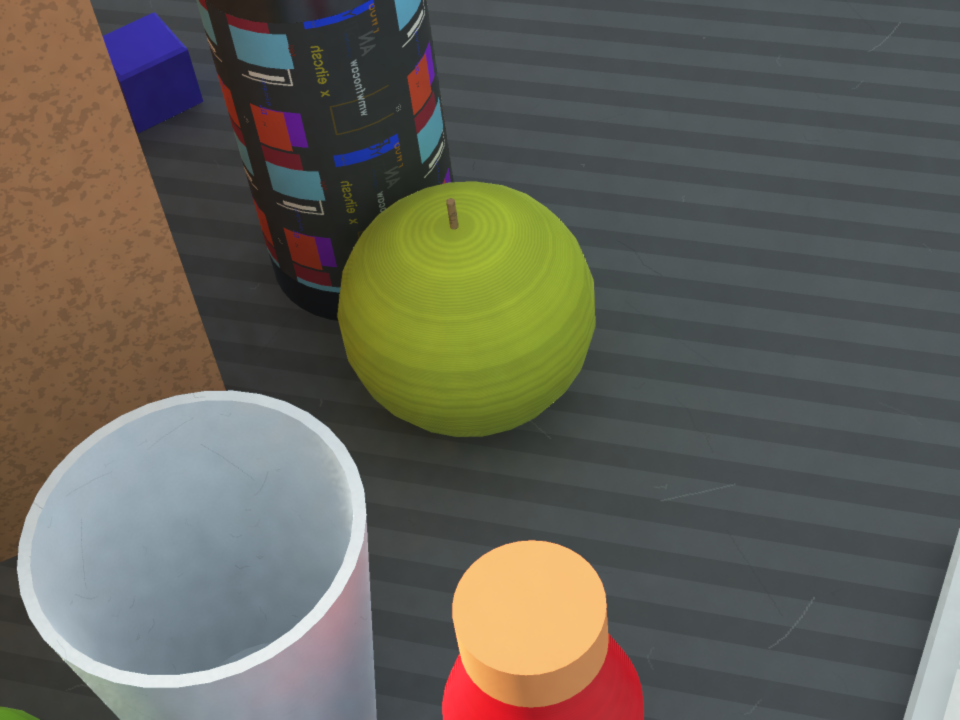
Operator: quick check: the block at (152,71) or the cup at (207,564) closer to cam?
A) the cup B) the block
Robot: A) the cup
Operator: The spot at pixel (162,55) or the spot at pixel (460,225): which one is nearer the camera?
A) the spot at pixel (460,225) B) the spot at pixel (162,55)
Robot: A) the spot at pixel (460,225)
Operator: For this image, determine the depth of the spot at pixel (395,397).
A) 148.9 centimetres B) 264.2 centimetres C) 47.3 centimetres D) 83.9 centimetres
Robot: C) 47.3 centimetres
Operator: How far does the camera sit from the spot at pixel (169,563)?
A) 42.6 centimetres B) 12.3 centimetres C) 18.6 centimetres D) 28.2 centimetres
Robot: A) 42.6 centimetres
Operator: How far away does the spot at pixel (407,7) sit from the point where this was shot?
A) 46.1 centimetres B) 25.8 centimetres C) 14.4 centimetres
Robot: A) 46.1 centimetres
Operator: Say whether the spot at pixel (684,109) sits closer to the lens than the spot at pixel (229,629) does.
A) Yes B) No
Robot: B) No
